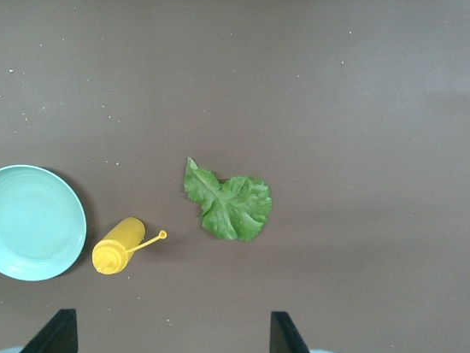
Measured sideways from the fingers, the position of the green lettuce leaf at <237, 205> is 3 in right.
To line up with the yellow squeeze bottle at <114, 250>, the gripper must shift left.
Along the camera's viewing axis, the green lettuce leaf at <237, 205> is 22 in out.
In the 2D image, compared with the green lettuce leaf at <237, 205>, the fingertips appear lower.
